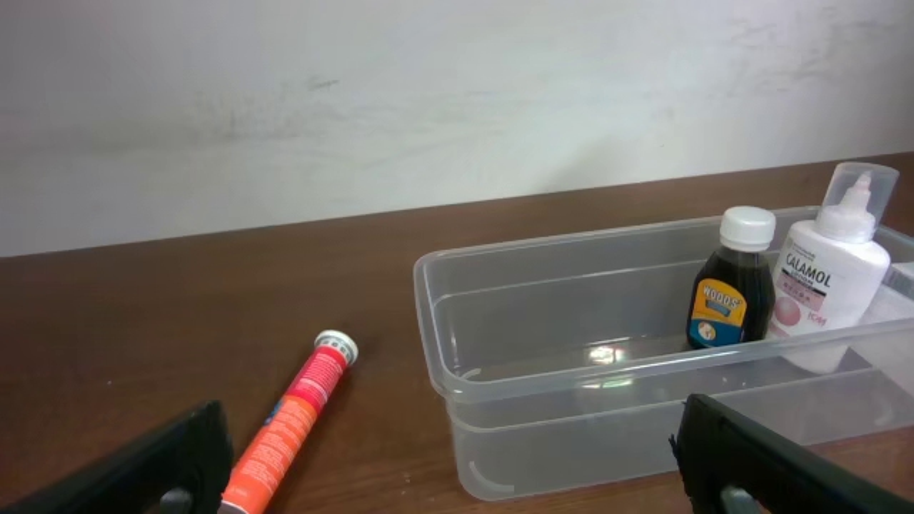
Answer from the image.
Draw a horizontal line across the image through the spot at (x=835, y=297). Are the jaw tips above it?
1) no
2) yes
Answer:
1) no
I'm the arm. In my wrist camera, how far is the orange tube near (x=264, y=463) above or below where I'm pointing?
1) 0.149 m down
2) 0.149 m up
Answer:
1) 0.149 m down
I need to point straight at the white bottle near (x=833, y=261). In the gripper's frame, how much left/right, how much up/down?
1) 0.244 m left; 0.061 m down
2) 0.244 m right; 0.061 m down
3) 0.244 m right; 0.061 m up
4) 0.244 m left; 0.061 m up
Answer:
2) 0.244 m right; 0.061 m down
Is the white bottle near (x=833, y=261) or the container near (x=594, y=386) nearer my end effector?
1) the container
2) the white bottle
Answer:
1) the container
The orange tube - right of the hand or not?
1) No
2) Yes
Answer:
1) No
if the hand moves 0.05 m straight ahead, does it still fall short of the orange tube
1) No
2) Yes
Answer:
2) Yes
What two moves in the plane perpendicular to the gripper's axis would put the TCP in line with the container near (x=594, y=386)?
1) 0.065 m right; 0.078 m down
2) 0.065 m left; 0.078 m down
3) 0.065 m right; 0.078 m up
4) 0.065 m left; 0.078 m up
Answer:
1) 0.065 m right; 0.078 m down
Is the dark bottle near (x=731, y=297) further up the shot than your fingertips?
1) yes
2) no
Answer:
1) yes
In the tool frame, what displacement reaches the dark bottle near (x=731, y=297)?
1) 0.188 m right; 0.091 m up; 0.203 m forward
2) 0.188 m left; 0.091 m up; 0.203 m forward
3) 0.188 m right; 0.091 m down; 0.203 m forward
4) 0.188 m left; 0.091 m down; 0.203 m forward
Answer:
3) 0.188 m right; 0.091 m down; 0.203 m forward
